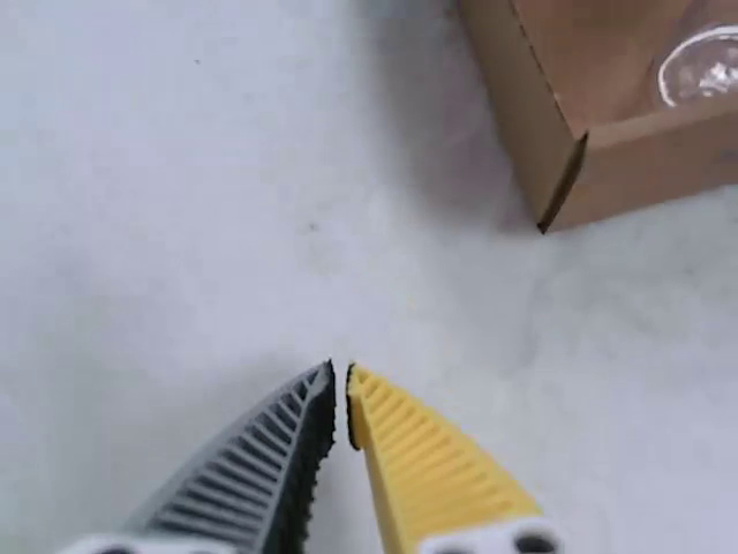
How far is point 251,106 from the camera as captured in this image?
0.155m

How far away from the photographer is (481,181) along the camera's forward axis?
0.145 m

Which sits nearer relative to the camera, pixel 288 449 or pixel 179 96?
pixel 288 449

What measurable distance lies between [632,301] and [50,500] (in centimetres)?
16.4

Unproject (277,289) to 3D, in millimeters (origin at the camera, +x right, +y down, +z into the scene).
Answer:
(-22, 5, 146)

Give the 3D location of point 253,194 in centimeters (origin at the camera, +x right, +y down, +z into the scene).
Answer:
(-3.0, -2.2, 15.1)

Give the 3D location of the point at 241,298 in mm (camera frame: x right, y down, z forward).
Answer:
(-33, 8, 148)

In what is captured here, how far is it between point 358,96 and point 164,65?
0.199 ft

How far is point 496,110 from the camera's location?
146mm

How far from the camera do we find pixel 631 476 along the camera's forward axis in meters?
0.129

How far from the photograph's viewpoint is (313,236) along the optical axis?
0.147 m

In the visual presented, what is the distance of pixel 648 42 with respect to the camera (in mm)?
149

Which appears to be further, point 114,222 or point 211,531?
point 114,222

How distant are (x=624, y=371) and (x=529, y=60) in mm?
79

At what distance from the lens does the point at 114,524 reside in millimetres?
141

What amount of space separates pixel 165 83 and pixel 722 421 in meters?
0.178

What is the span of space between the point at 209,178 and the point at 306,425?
0.082 meters

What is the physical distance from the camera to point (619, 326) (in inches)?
5.31

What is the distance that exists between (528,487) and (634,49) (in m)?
0.123

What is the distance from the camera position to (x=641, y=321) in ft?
0.442
